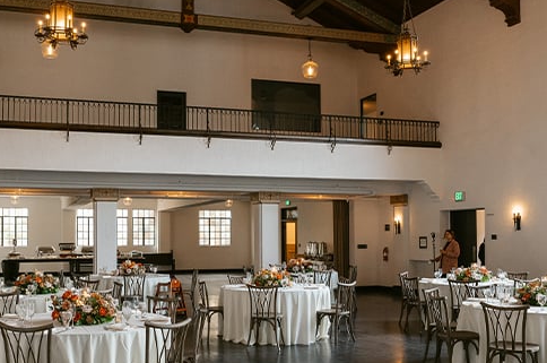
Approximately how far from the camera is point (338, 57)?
19.5 meters

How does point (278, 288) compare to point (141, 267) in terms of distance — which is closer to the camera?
point (278, 288)

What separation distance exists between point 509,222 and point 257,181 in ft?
18.5

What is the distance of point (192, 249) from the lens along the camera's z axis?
89.1ft

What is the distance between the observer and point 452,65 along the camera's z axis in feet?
51.1

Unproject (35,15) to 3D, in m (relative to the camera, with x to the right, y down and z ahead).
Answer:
(-5.92, -4.13, 16.31)

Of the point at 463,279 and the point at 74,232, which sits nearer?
the point at 463,279

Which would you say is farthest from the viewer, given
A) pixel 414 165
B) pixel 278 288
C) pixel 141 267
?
pixel 414 165

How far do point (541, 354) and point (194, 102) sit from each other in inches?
504

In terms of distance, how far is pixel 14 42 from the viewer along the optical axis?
1639 centimetres

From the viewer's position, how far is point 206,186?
1487 centimetres

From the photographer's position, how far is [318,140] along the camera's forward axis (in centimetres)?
1489

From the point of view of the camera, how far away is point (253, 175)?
14529mm

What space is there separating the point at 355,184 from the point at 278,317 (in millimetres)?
7479

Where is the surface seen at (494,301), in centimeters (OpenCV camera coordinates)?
(259, 140, 758)

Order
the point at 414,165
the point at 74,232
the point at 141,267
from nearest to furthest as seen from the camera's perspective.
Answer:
the point at 141,267, the point at 414,165, the point at 74,232

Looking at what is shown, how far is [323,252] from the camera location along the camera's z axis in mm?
20936

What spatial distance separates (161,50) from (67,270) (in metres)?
10.7

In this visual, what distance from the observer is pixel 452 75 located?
15.6 m

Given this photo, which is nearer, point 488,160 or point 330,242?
point 488,160

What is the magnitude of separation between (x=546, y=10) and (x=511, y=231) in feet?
14.6

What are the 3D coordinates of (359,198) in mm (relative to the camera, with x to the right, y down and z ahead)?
(2319, 458, 17448)

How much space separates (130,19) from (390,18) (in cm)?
680
